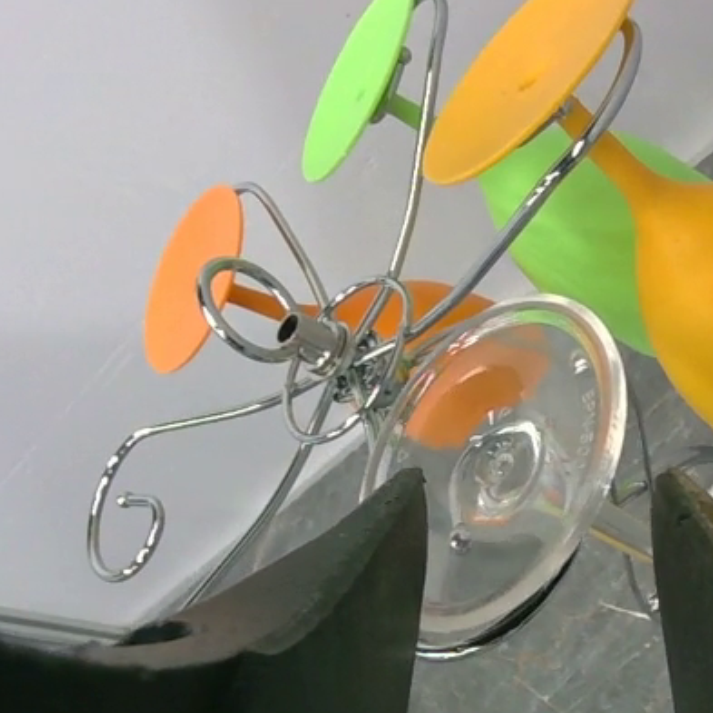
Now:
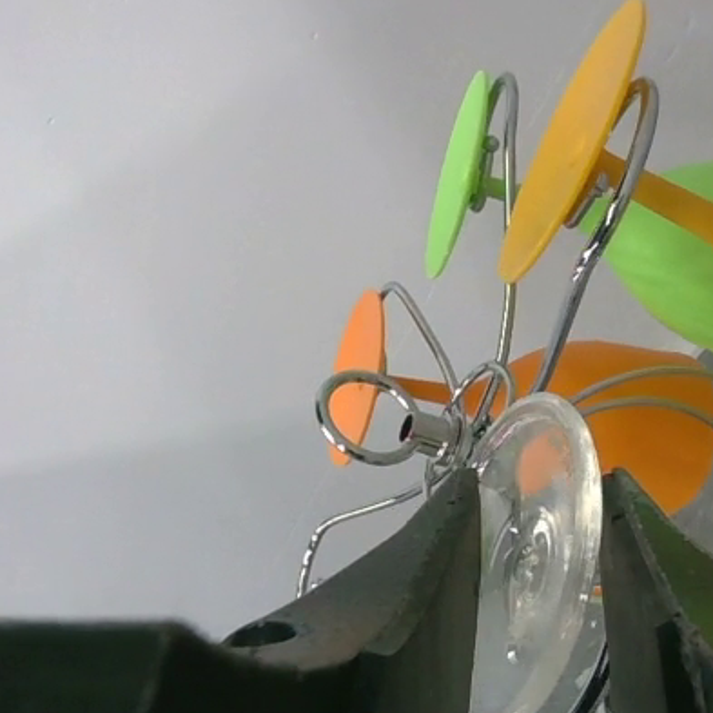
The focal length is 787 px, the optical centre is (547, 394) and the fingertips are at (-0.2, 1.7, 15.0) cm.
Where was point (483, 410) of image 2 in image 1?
[366, 325]
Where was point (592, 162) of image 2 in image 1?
[566, 89]
